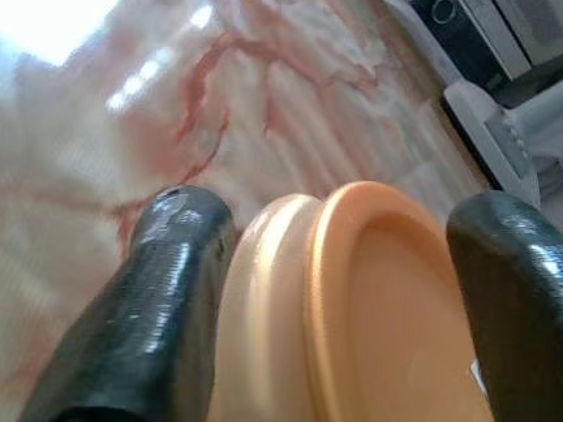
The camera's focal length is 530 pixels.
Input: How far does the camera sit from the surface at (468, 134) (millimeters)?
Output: Depth: 696 millimeters.
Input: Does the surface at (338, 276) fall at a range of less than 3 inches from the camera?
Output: no
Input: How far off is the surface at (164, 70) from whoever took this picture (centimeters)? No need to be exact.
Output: Its depth is about 20 centimeters.
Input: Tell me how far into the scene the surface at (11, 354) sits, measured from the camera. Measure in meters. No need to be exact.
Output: About 0.10 meters.
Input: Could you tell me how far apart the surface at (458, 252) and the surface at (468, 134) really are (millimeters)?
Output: Close to 646 millimeters.
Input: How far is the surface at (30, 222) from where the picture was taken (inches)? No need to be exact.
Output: Estimated at 5 inches.
